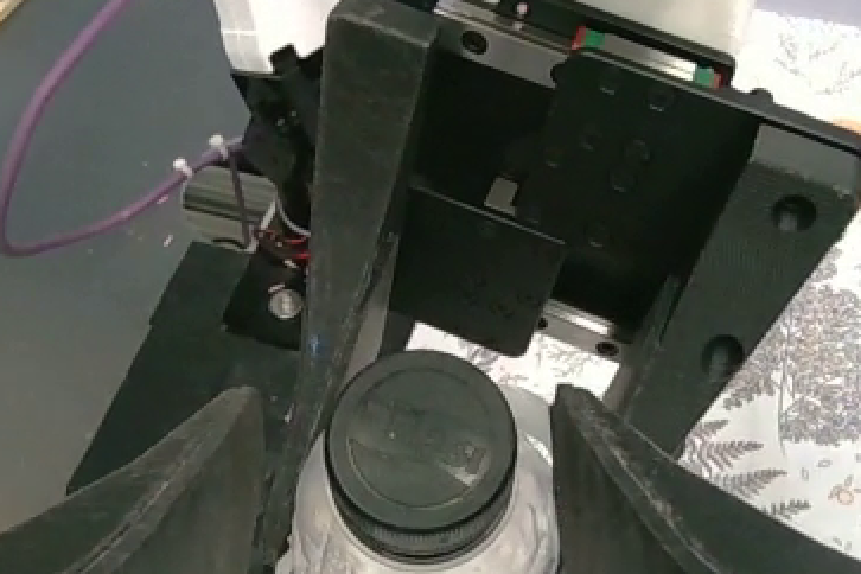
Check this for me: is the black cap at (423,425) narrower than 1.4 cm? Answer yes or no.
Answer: no
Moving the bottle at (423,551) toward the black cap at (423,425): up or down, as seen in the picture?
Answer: up
